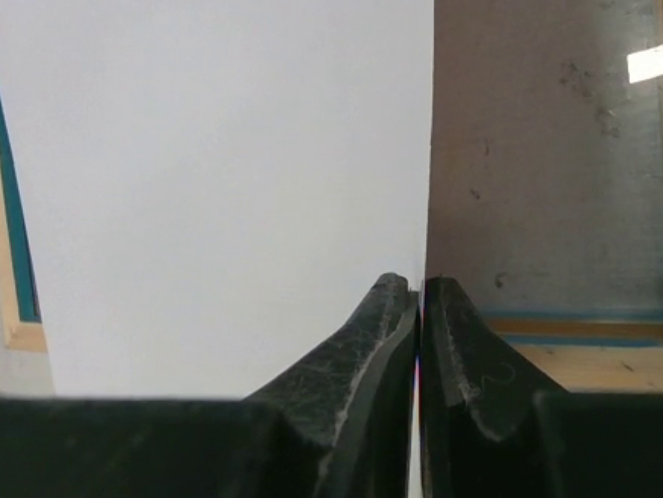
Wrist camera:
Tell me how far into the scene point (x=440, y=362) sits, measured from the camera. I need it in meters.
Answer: 0.091 m
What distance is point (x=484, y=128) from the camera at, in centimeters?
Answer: 22.0 cm
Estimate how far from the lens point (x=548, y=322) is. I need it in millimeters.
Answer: 215 mm
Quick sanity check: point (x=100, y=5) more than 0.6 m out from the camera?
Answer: nope
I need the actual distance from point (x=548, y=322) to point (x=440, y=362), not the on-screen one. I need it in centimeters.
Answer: 13.7 cm
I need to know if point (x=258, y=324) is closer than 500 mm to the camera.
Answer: yep
